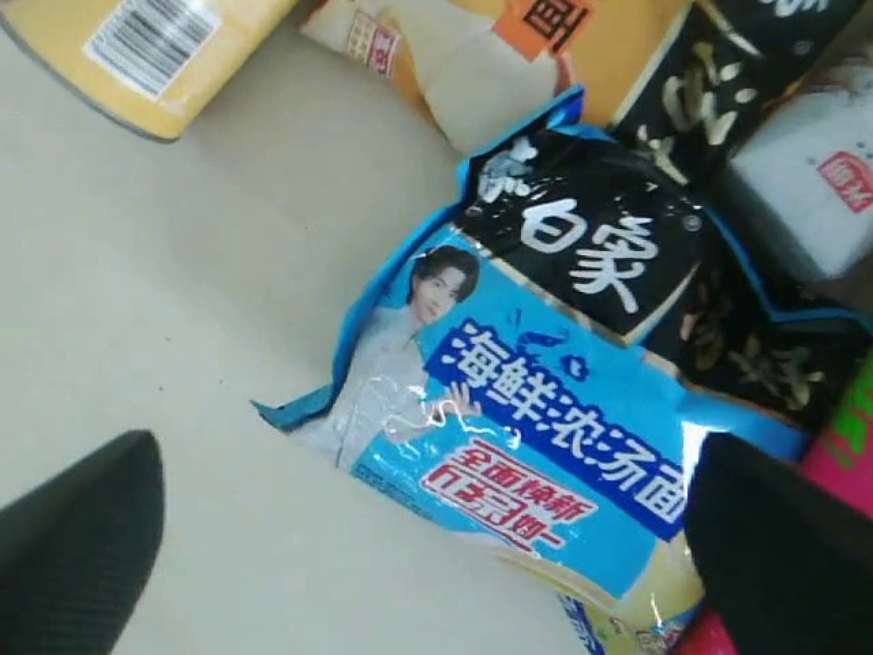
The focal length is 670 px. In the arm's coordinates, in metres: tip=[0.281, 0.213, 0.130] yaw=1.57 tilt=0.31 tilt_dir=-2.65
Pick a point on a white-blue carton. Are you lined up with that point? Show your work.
White-blue carton: pixel (805, 164)
Spot straight below the gripper: (463, 388)
Offset right in the image ≈ 0.093 m
Offset up in the image ≈ 0.066 m
Image right, in the arm's axes = (cos(yaw), sin(yaw)) = (cos(1.57), sin(1.57)) = (0.001, 1.000)
Image up, in the arm's axes = (-sin(yaw), cos(yaw)) = (-1.000, 0.001)
Move = offset right * image right + offset up * image up = 0.093 * (0.001, 1.000) + 0.066 * (-1.000, 0.001) = (-0.066, 0.093) m
New position = tip + move = (0.281, 0.213) + (-0.066, 0.093) = (0.215, 0.306) m
Distance to move = sqrt((-0.066)^2 + 0.093^2) = 0.114 m
Lined up (within 0.02 m)? 0.114 >= 0.02, so no
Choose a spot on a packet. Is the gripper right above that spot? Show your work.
Packet: pixel (546, 396)
Spot straight below the gripper: (463, 388)
Offset right in the image ≈ 0.023 m
Offset up in the image ≈ 0.000 m
Image right, in the arm's axes = (cos(yaw), sin(yaw)) = (cos(1.57), sin(1.57)) = (0.001, 1.000)
Image up, in the arm's axes = (-sin(yaw), cos(yaw)) = (-1.000, 0.001)
Move = offset right * image right + offset up * image up = 0.023 * (0.001, 1.000) + 0.000 * (-1.000, 0.001) = (0.000, 0.023) m
New position = tip + move = (0.281, 0.213) + (0.000, 0.023) = (0.281, 0.236) m
Distance to move = sqrt(0.000^2 + 0.023^2) = 0.023 m
Lined up (within 0.02 m)? 0.023 >= 0.02, so no
